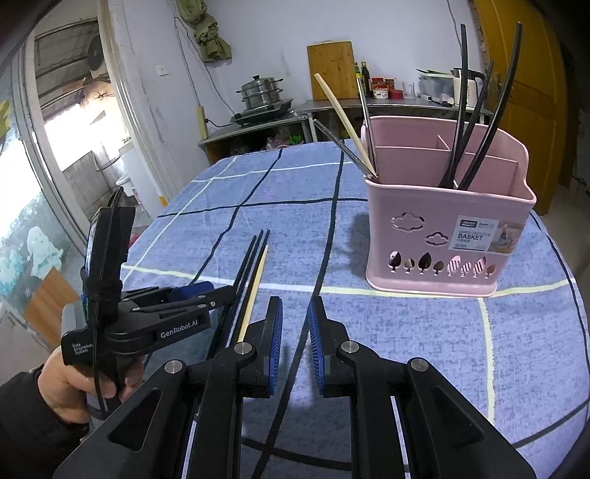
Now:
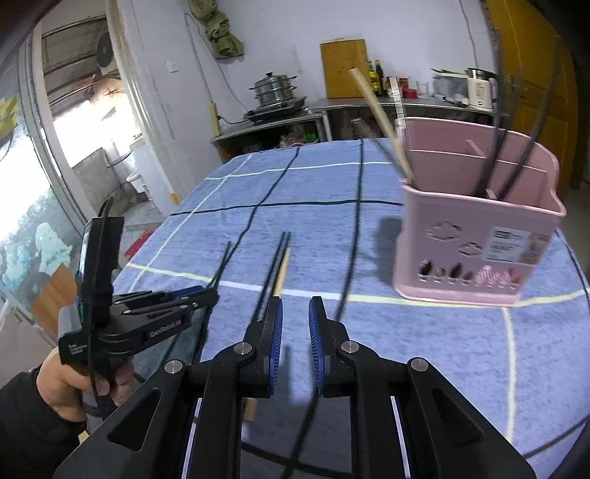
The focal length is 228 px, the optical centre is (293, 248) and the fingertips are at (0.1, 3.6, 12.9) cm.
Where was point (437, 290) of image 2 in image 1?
[408, 281]
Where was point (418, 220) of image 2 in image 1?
[381, 213]
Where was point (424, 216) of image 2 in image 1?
[386, 208]
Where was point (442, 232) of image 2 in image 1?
[405, 223]
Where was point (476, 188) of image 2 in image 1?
[442, 180]
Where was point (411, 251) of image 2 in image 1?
[378, 243]
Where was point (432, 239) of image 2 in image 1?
[397, 230]
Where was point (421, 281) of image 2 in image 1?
[392, 272]
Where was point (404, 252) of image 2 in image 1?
[372, 244]
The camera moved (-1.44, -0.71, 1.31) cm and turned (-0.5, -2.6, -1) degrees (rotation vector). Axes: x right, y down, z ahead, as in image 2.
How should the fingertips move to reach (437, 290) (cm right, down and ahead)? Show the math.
Same point in image 1: (408, 281)
Lens distortion: too large to triangulate
Estimated depth ≈ 17.2 cm
Right of the camera ≈ 13.0 cm
Down from the camera ≈ 3.8 cm
Offset = (right, down, depth) - fingertips = (13.0, 3.8, 17.2) - (0.1, 3.6, 12.9) = (12.9, 0.2, 4.3) cm
Between the fingers? no
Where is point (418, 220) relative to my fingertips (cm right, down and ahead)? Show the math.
Same point in image 1: (381, 213)
Lens distortion: too large to triangulate
Estimated depth ≈ 13.8 cm
Right of the camera ≈ 8.6 cm
Down from the camera ≈ -1.9 cm
Offset = (right, down, depth) - fingertips = (8.6, -1.9, 13.8) - (0.1, 3.6, 12.9) = (8.5, -5.5, 0.9) cm
Between the fingers? no
